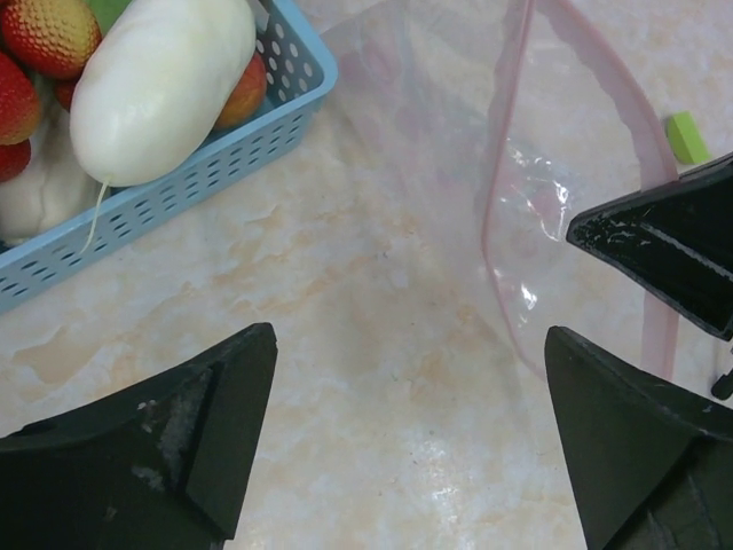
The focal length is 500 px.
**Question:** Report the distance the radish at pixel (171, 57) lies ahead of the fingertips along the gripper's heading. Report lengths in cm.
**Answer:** 13.0 centimeters

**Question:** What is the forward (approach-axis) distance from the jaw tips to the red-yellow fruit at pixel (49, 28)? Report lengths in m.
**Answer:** 0.127 meters

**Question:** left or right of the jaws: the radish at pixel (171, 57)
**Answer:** Left

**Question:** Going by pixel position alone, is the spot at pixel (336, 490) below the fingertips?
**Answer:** Yes

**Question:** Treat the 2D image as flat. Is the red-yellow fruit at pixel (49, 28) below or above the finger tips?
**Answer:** Above

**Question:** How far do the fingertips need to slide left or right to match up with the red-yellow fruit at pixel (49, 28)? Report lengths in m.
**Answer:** 0.148 meters to the left

